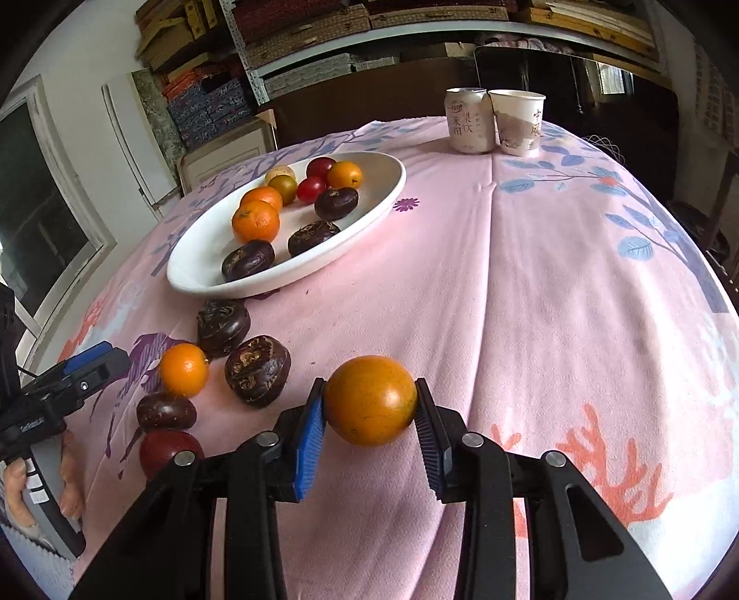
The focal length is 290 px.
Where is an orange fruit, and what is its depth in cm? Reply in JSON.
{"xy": [371, 399], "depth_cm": 9.8}
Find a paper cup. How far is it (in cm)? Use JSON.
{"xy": [518, 121], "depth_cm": 24.6}
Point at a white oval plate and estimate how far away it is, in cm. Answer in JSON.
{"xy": [203, 249], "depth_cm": 27.7}
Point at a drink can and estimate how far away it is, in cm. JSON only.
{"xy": [468, 120], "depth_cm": 28.1}
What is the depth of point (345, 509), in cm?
10.3
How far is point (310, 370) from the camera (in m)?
0.16
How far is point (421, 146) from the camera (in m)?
0.36
